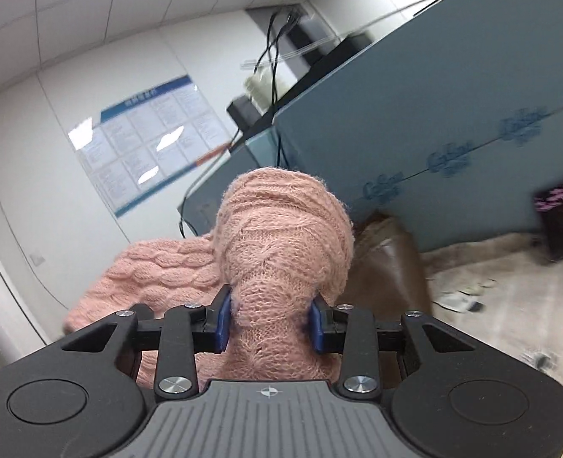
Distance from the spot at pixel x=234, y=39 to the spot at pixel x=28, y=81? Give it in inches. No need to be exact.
80 in
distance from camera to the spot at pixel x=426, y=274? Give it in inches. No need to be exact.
13 in
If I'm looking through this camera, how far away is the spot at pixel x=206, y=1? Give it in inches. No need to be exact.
93 in
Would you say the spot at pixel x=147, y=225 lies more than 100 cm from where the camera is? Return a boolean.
True
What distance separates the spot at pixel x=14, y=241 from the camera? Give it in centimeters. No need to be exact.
148 cm
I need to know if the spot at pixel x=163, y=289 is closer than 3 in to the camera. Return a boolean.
False
